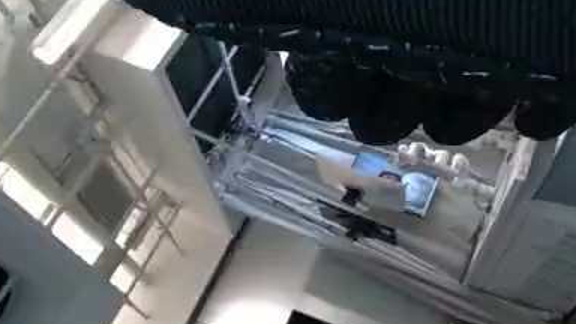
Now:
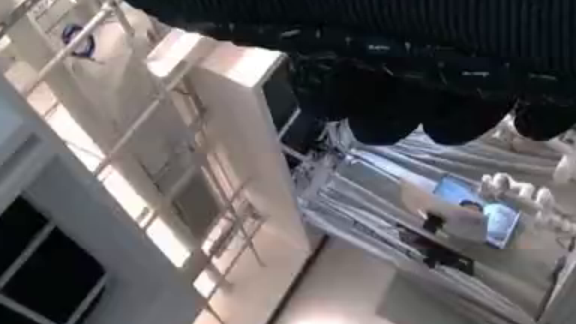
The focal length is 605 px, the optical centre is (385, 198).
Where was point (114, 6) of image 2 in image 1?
out of view
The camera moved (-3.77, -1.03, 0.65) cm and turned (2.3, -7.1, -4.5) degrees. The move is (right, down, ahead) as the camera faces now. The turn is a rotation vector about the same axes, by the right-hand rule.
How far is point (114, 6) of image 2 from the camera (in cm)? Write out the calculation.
In image 1: out of view, so can't triangulate
Depth by eye: about 270.3 cm
